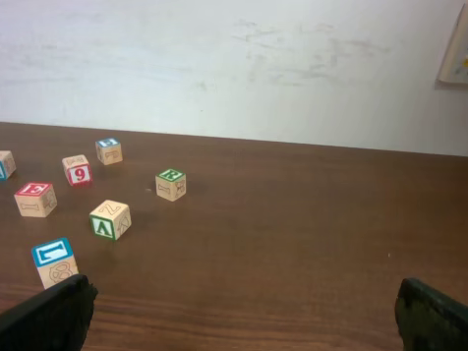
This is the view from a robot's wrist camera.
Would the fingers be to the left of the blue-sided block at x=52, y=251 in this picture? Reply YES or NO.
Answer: NO
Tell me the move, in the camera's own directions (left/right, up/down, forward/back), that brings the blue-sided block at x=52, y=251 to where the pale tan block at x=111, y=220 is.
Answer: 3.5 cm right; 2.2 cm up; 4.8 cm forward
